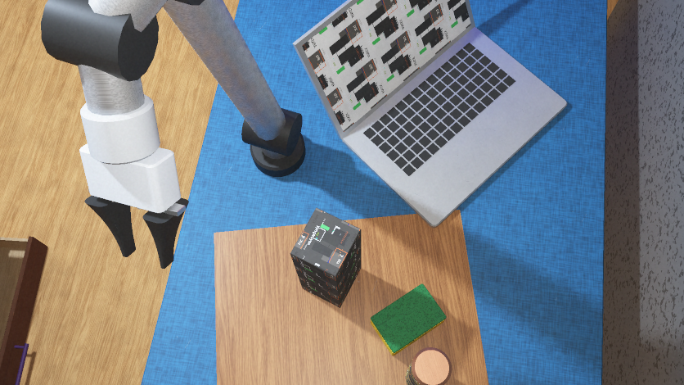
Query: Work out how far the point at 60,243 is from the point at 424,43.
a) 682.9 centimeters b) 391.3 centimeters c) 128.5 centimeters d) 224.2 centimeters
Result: c
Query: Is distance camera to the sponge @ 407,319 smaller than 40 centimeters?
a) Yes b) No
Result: b
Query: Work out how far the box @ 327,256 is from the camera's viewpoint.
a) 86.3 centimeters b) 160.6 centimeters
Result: a
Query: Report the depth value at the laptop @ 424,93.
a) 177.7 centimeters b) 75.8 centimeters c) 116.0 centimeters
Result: c
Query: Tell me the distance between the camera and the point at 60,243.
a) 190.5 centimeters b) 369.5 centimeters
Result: a
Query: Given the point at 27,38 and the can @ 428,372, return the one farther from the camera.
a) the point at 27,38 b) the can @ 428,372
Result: a
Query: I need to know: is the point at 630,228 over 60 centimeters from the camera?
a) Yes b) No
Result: a
